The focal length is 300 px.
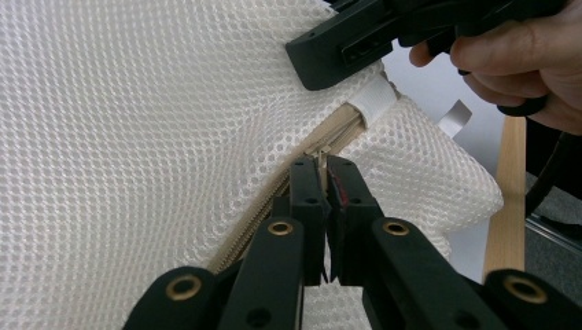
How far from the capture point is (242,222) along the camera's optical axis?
0.111 metres

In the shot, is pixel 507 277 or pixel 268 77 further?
pixel 268 77

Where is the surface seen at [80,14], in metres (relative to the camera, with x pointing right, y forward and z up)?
(-0.106, 0.148, 0.075)

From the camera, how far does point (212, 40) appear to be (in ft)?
0.456

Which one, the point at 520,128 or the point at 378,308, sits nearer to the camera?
the point at 378,308

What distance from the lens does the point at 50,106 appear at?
138mm

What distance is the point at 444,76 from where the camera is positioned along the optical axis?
0.295 meters

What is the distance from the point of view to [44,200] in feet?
0.411

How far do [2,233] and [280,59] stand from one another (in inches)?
5.17

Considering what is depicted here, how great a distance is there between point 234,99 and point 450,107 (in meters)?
0.212

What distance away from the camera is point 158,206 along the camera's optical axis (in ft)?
0.455

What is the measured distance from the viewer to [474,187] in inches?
6.20

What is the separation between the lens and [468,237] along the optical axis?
19.4 centimetres

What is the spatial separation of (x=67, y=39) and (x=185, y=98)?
6.1cm

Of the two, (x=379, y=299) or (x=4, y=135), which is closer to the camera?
(x=379, y=299)

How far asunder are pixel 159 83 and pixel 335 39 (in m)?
0.087

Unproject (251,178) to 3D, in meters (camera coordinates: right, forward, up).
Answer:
(-0.014, 0.108, -0.005)
